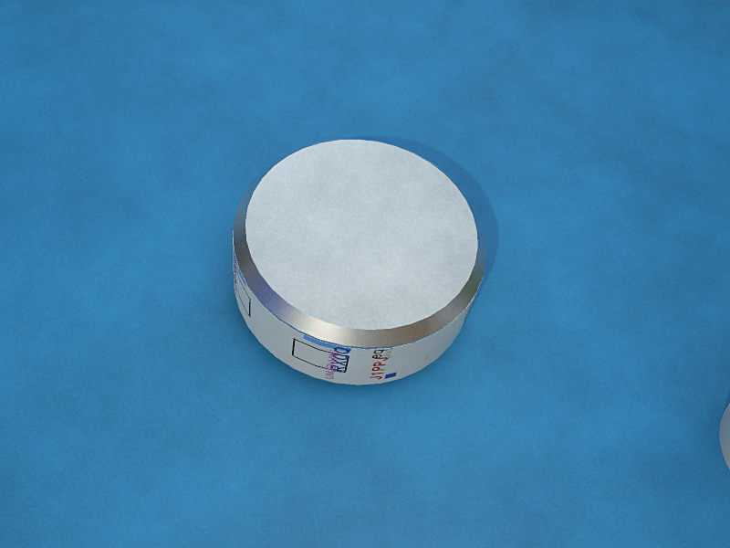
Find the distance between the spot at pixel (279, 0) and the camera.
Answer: 38.8 cm, roughly.
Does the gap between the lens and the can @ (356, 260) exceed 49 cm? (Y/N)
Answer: N.
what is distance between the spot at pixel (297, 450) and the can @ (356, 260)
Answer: They're about 6.4 cm apart.
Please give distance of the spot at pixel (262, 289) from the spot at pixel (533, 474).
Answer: Straight line: 10.7 cm.
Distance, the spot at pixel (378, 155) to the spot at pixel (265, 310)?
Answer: Approximately 7.1 cm.
